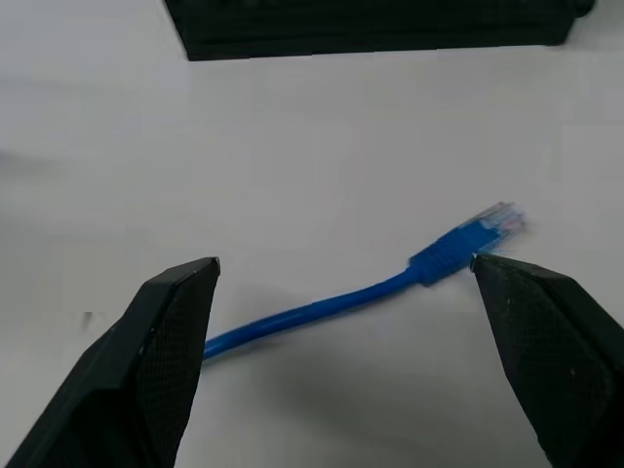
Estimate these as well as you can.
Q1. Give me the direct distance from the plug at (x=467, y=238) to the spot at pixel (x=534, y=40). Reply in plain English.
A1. The real-world distance between the plug at (x=467, y=238) and the spot at pixel (x=534, y=40) is approximately 12.9 cm.

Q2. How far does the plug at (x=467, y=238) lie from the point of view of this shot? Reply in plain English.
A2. Relative to the camera, the plug at (x=467, y=238) sits at a depth of 12.9 cm.

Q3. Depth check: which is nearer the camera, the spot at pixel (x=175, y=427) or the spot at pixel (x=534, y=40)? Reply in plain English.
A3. Measured from the camera, the closer of the spot at pixel (x=175, y=427) and the spot at pixel (x=534, y=40) is the spot at pixel (x=175, y=427).

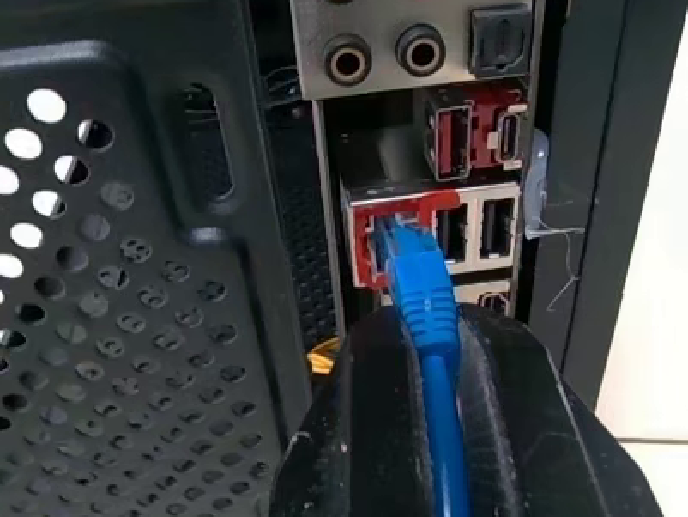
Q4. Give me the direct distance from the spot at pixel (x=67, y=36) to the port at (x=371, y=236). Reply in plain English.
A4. The real-world distance between the spot at pixel (x=67, y=36) and the port at (x=371, y=236) is approximately 6.0 cm.

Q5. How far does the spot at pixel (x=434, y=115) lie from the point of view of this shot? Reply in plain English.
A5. Relative to the camera, the spot at pixel (x=434, y=115) sits at a depth of 11.7 cm.

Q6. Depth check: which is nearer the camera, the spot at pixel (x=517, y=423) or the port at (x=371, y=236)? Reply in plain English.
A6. Measured from the camera, the closer of the spot at pixel (x=517, y=423) and the port at (x=371, y=236) is the spot at pixel (x=517, y=423).

